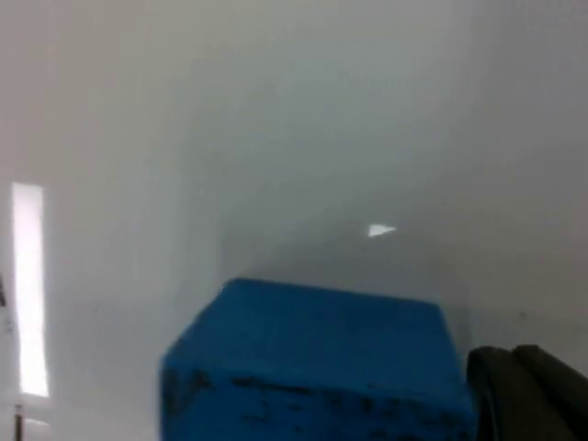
- Distance from camera: which is greater, the spot at pixel column 428, row 141 or the blue cube seen at column 318, row 363?
- The spot at pixel column 428, row 141
- So how far away from us is the spot at pixel column 85, row 333 in this picture in mm? A rough figure will do.
- 153 millimeters
- Work out which of the spot at pixel column 226, row 273 and the spot at pixel column 341, row 355 is closer to the camera.
- The spot at pixel column 341, row 355
- Depth to the spot at pixel column 255, row 141, please. I need it in mm. A rough figure will do.
- 135 millimeters
- Work out how far the spot at pixel column 205, row 97 is from the camera's viewpoint. I need it in mm. A rough figure will do.
- 135 millimeters
- Depth estimate for the spot at pixel column 344, row 237, please. I need it in mm. A rough figure will do.
- 136 millimeters
